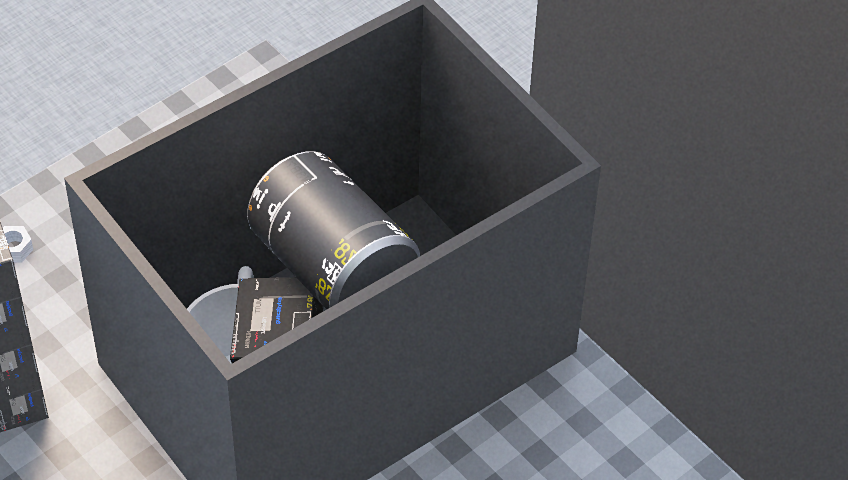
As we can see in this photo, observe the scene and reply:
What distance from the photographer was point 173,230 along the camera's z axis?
1.50 metres

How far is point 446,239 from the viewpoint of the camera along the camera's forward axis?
1647 millimetres

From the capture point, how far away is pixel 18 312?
1.43 meters

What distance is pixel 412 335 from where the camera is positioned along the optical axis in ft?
4.63

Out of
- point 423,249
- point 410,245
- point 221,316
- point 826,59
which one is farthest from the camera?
point 826,59

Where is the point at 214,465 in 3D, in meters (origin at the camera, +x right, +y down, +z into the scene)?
(-0.143, 0.154, 1.427)

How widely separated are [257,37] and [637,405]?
1256mm

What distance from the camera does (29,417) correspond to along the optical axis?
5.027 feet

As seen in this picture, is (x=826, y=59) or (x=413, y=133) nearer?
(x=413, y=133)

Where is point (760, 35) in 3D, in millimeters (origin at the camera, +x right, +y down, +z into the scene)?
(290, -176, 1806)

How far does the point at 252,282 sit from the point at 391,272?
11.3cm

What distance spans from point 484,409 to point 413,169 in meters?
0.21

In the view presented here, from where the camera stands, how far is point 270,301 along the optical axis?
1448 millimetres

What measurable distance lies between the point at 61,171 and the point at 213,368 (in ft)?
1.40

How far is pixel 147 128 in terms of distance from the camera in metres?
1.72

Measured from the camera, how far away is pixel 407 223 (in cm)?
165.7
